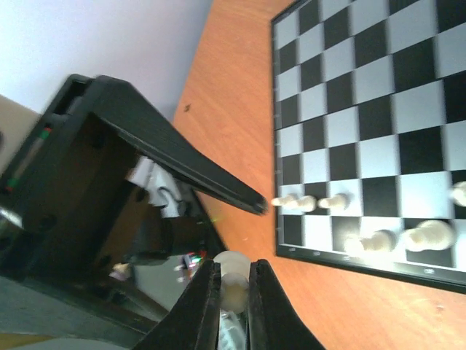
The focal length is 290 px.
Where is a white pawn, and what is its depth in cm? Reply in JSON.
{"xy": [432, 235], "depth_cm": 18.0}
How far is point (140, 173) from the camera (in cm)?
73.5
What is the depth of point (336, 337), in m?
0.266
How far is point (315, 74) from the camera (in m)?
0.284
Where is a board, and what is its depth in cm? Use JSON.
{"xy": [369, 76], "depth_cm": 23.6}
